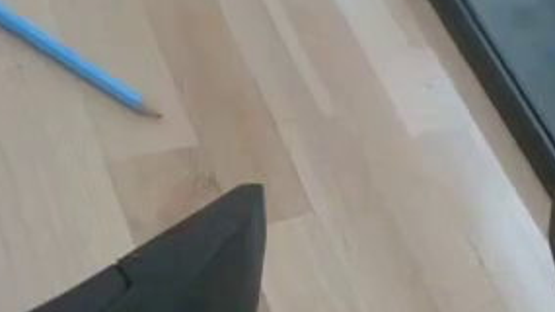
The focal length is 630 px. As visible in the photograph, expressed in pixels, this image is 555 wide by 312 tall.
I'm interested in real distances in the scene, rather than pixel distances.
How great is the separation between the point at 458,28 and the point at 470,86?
4.7 cm

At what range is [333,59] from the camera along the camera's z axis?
398 millimetres

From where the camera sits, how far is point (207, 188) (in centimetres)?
30.7

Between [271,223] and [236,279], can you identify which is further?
[271,223]

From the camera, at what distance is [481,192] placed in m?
0.395

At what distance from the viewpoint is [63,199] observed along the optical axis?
0.898 ft

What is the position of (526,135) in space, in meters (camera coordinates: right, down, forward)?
(0.176, -0.014, 0.431)

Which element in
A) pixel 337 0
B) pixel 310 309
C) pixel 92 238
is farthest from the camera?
pixel 337 0

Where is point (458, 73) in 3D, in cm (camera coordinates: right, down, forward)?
(13.4, -6.1, 45.4)

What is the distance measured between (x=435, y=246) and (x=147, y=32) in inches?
7.66

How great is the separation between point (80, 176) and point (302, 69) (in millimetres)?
152

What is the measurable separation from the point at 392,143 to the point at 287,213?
9.6cm

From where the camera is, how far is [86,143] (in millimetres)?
292

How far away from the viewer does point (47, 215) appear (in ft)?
0.878

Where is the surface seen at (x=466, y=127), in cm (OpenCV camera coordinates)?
(13.0, -1.9, 42.4)

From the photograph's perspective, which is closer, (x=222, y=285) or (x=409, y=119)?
(x=222, y=285)

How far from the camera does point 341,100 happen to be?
382 mm

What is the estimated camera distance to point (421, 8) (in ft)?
1.551

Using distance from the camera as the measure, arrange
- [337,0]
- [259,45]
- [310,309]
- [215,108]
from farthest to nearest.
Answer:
[337,0] > [259,45] > [215,108] > [310,309]

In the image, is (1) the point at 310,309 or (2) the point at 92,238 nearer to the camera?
(2) the point at 92,238

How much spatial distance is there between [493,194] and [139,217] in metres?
0.230

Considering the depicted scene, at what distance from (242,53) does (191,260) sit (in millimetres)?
295

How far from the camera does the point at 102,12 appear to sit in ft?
1.095
